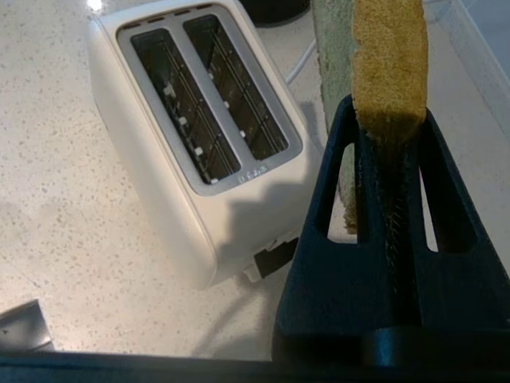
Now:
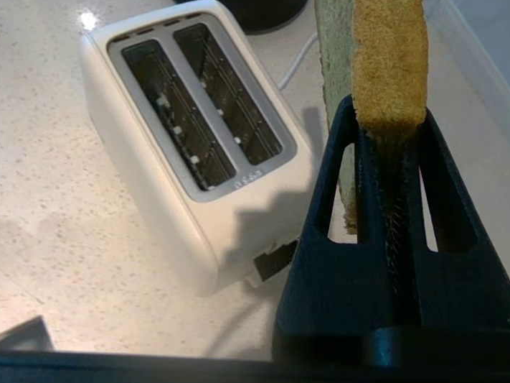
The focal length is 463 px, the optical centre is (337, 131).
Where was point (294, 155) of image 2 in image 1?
[299, 152]
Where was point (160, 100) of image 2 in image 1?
[166, 90]
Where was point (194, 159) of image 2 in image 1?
[198, 151]
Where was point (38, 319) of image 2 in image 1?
[33, 303]
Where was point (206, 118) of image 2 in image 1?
[213, 110]
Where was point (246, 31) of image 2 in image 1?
[256, 24]
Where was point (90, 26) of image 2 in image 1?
[98, 10]
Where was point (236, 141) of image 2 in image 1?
[241, 134]
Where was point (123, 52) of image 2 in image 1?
[132, 39]
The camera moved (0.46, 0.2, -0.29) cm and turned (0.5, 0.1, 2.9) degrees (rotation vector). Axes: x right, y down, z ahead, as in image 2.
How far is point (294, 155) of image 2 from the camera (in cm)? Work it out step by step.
In image 1: (299, 152)
Lens distortion: small
With the camera's turn undone = (299, 152) rotated by (-0.5, -0.1, -2.9) degrees = (299, 158)
Disparity in x = 299 - 294 = 5 px, too small to triangulate
Depth by eye ≈ 36.5 cm
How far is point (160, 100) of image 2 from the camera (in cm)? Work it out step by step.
In image 1: (166, 90)
Lens distortion: small
With the camera's turn undone = (166, 90) rotated by (-0.5, -0.1, -2.9) degrees = (163, 103)
Disparity in x = 163 - 160 = 3 px, too small to triangulate
Depth by eye ≈ 35.1 cm
